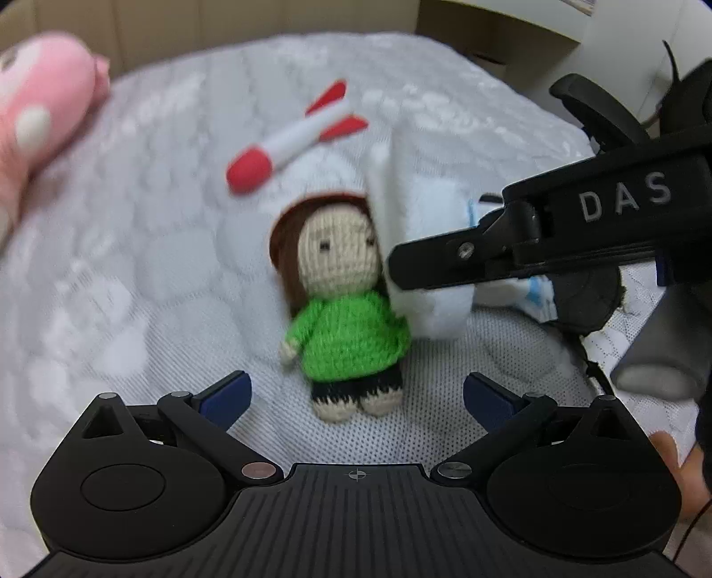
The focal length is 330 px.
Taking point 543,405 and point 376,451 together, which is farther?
point 376,451

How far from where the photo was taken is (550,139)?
0.38 m

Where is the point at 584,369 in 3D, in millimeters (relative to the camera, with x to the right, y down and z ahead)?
(168, 55, 199)

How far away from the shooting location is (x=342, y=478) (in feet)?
0.20

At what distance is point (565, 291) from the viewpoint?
0.21m

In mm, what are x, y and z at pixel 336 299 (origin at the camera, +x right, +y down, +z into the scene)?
(-10, 2, 175)

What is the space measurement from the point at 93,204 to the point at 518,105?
1.954ft

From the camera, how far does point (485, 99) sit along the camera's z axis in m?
0.42

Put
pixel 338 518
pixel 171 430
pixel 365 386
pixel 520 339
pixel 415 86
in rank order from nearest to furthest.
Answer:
pixel 338 518
pixel 171 430
pixel 365 386
pixel 520 339
pixel 415 86

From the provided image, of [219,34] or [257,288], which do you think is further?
[219,34]

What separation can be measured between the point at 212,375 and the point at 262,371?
0.03 m

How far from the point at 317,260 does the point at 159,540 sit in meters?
0.14

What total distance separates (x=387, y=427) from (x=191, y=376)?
11.9cm

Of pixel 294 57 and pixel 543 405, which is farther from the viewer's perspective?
pixel 294 57

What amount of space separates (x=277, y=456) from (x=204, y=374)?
0.214 feet

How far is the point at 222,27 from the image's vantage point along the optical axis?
473mm

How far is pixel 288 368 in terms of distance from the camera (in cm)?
18.9

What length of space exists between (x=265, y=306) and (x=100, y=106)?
0.52m

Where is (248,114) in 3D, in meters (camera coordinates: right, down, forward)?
(-0.127, -0.212, 0.337)

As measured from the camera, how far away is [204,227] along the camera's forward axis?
0.24 meters

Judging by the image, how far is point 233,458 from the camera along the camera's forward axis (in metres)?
0.06

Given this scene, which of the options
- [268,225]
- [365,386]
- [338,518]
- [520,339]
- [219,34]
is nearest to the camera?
[338,518]

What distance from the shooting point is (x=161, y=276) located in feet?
0.70
